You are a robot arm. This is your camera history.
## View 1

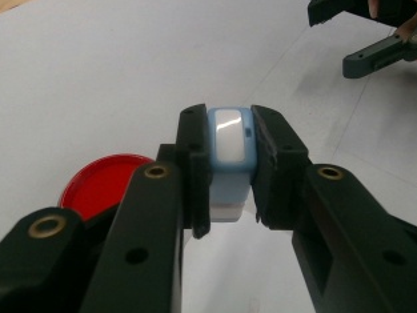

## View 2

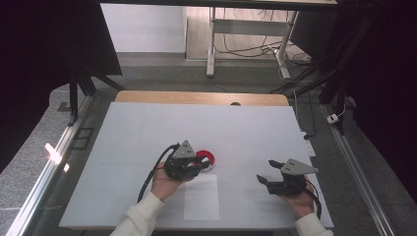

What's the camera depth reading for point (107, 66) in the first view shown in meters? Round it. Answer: 0.29 meters
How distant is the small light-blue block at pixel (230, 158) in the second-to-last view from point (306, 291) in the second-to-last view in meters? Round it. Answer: 0.13 meters
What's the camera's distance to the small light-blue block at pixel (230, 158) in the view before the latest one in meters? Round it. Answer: 0.10 meters
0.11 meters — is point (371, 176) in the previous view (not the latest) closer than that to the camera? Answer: nope
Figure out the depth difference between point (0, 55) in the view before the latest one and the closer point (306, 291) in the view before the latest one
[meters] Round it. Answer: 0.11 meters
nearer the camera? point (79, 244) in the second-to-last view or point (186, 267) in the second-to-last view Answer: point (79, 244) in the second-to-last view
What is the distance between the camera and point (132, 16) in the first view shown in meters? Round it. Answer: 0.35 meters
